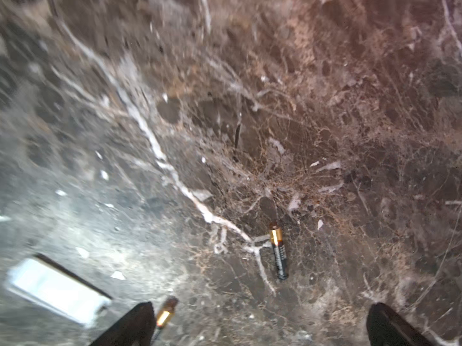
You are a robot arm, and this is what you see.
1. After turning the image 90 degrees clockwise, is the marble below or above the battery at (275,230)?
above
2. With a horizontal ruler's zero at the left edge of the photo, which has the smaller reading, the battery at (275,230) or the marble?
the marble
3. If this photo were rotated 180 degrees, which would then sit nearer the bottom edge, the marble or the battery at (275,230)?
the marble
